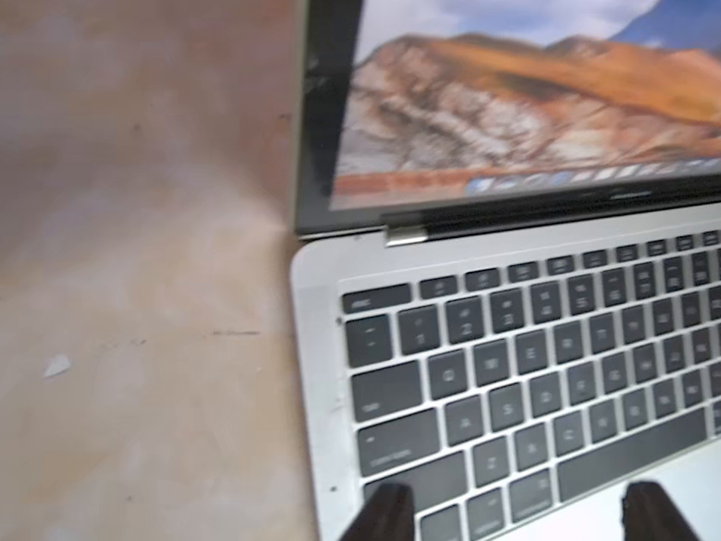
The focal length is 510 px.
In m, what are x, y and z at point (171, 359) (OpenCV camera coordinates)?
(-0.057, 0.026, 0.195)

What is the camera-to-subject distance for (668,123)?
15.9cm

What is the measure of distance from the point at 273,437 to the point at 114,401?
49mm

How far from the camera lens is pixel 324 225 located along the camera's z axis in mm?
182

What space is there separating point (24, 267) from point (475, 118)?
0.140m

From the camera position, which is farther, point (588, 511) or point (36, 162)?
point (588, 511)

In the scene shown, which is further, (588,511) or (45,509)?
(588,511)

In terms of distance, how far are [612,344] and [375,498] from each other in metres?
0.168

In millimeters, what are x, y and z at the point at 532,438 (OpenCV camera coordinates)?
(73, 67, 213)

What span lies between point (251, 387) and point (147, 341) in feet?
0.115

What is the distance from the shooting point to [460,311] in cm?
20.4

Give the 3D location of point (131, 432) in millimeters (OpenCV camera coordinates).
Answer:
(-67, 46, 194)

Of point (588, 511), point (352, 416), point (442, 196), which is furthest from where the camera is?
point (588, 511)

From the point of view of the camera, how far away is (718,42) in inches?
4.70

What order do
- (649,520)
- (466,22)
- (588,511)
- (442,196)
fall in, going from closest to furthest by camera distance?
(649,520) → (466,22) → (442,196) → (588,511)

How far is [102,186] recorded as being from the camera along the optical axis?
0.189 meters

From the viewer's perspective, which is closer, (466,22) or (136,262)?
(466,22)

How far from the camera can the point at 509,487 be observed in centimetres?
21.2

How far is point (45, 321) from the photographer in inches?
7.43

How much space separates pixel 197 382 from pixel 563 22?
0.157 m

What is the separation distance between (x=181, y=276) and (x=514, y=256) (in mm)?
120

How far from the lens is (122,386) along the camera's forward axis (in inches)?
7.60

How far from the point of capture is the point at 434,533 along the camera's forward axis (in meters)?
0.208
